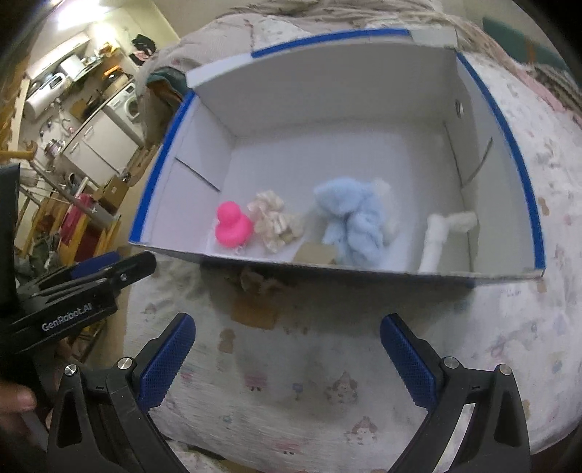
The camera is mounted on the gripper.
> depth from camera for the point at <275, 291>
Answer in centimeters. Tell me briefly.
Roughly 23 cm.
> What's the camera depth reading for the point at <165, 202>, in centimeters? Tell me briefly.
Looks like 22 cm.
> What's the spatial distance between the point at <268, 122> and the point at <185, 404>, in centimeters? Tell me briefly.
Just about 40 cm.
> Depth to the point at <268, 122>, please. Answer in centimeters. Tell me briefly.
Looks like 29 cm.
> What is the depth value of the point at <287, 119>, in centimeters? Tell me briefly.
28 cm.
> Tell me how far it is between the point at <275, 291> and the point at <287, 119>. Answer in centimeters. Tell me briefly.
Roughly 24 cm in a straight line.
> Estimate the distance between the camera and the point at <313, 164>. Answer in centimeters. Tell me briefly.
27 cm or so.
> Say how far the point at <345, 291> is from the point at <313, 164>. Answer in centimeters. Tell me briefly.
That's roughly 16 cm.
